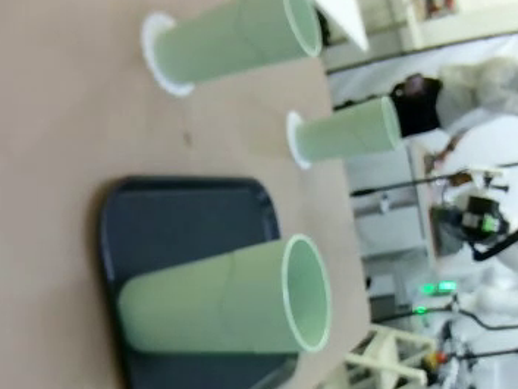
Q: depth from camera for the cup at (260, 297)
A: 0.36 meters.
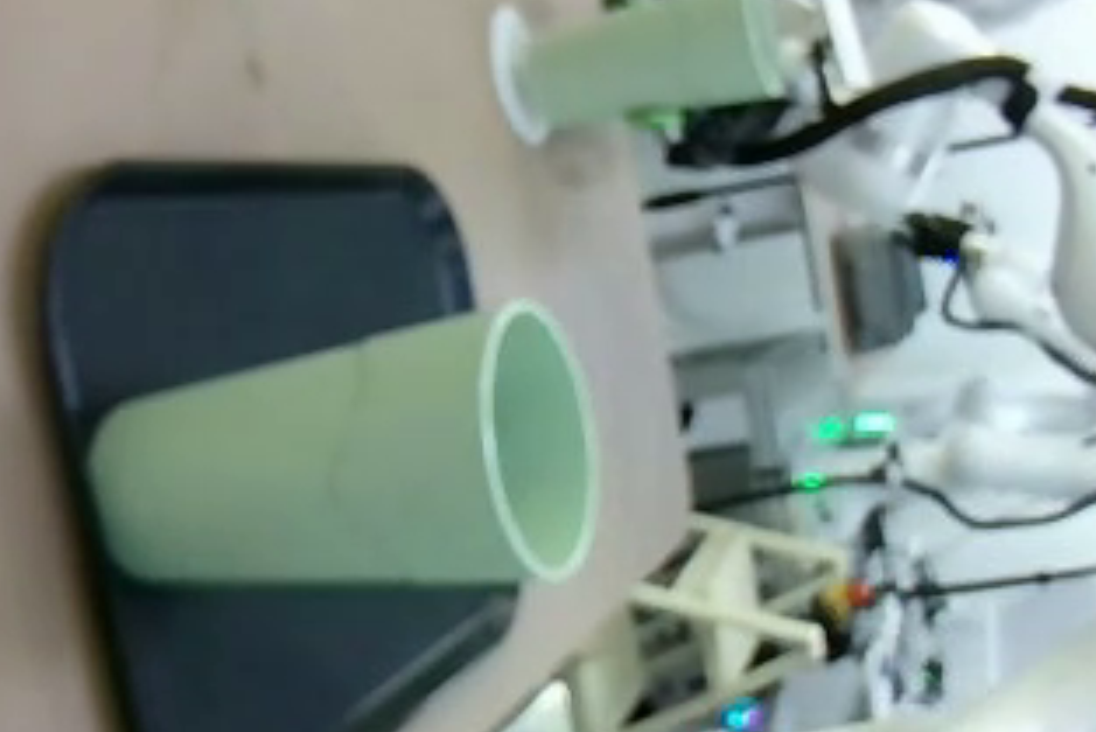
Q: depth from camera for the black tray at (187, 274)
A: 0.50 meters.
